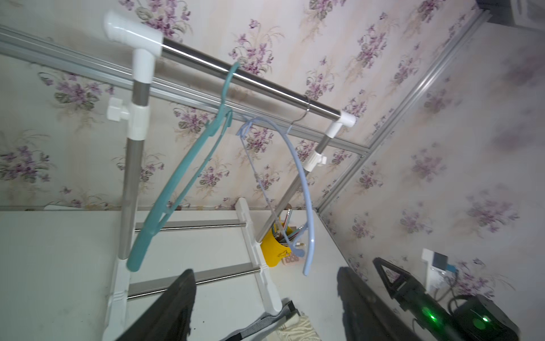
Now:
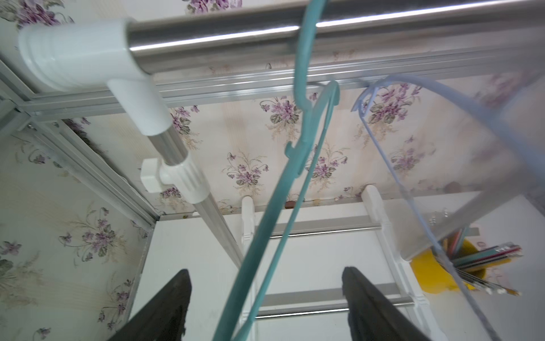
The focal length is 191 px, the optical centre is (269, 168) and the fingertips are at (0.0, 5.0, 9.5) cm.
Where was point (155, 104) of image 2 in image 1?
[152, 69]
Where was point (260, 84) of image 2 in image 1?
[180, 93]
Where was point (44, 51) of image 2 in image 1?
[120, 24]
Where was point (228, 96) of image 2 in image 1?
[153, 91]
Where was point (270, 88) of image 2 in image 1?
[186, 98]
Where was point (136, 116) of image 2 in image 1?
[141, 70]
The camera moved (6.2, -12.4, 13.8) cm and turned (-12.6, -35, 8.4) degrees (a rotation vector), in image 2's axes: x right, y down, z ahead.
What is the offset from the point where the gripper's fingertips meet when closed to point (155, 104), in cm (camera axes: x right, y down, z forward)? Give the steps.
Same point in image 1: (152, 69)
Lens distortion: small
Corrected for the turn = (152, 69) rotated by (12.6, 35, -8.4) degrees = (260, 42)
Disparity in x = 260 - 155 = 105 px
Pixels from centre = 260 - 269 = -9 px
Depth = (focal length * move right - pixels from centre * move ahead) / disparity = (191 * 6.2 - (-9) * 13.8) / 105 = (1184.2 - (-124.2)) / 105 = 1308.4 / 105 = 12.5 cm
Right of the camera ~ -7.5 cm
Down from the camera ~ -3.9 cm
Offset = (right, down, depth) - fingertips = (-7.5, -3.9, 12.5) - (0.0, 5.0, 9.5) = (-7.5, -8.9, 3.0) cm
Between the fingers? no
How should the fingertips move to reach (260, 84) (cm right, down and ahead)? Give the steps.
Same point in image 1: (180, 93)
Lens distortion: small, but non-square pixels can throw off triangulation
Depth ~ 29.3 cm
Right of the camera ~ -1.4 cm
Down from the camera ~ -12.0 cm
Offset = (right, down, depth) - fingertips = (-1.4, -12.0, 29.3) - (0.0, 5.0, 9.5) = (-1.4, -17.0, 19.8) cm
Between the fingers? no
